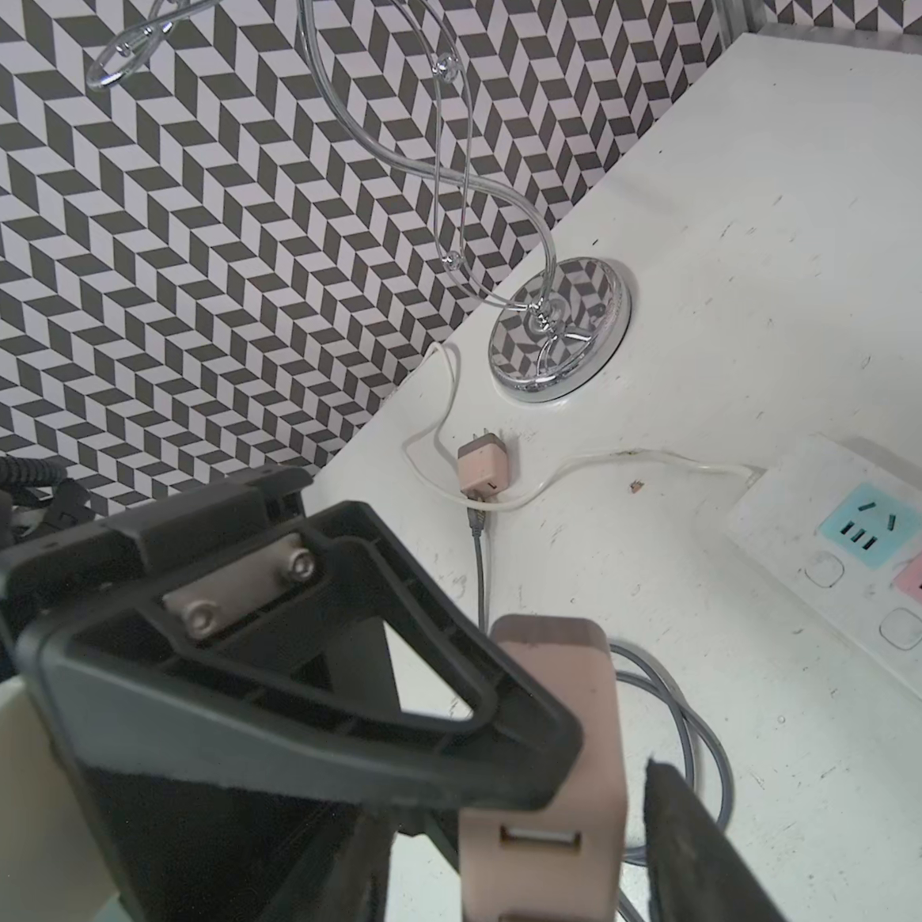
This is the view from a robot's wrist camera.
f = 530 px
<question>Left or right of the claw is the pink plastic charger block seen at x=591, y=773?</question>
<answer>Right, as far as I can tell.</answer>
